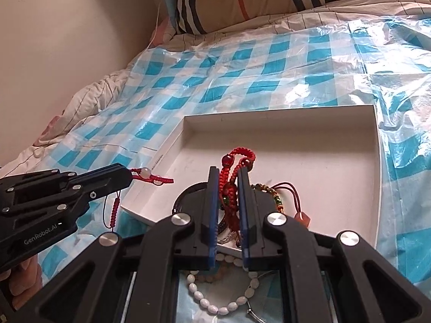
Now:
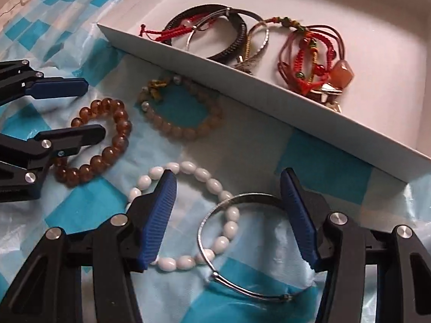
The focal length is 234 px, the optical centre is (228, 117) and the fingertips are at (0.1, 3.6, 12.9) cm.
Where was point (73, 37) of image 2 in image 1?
[100, 209]
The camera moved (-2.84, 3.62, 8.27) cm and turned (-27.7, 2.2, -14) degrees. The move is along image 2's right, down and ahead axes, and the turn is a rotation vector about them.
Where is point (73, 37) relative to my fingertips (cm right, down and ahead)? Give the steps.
In image 1: (100, 209)
Lens distortion: too large to triangulate
Estimated depth: about 22.4 cm
Right of the camera: about -18.8 cm
Down from the camera: about -9.7 cm
From the fingertips = (right, down, depth) - fingertips = (-18.8, -9.7, 22.4) - (0.1, 3.6, 12.9) = (-18.9, -13.3, 9.5) cm
Between the fingers? no
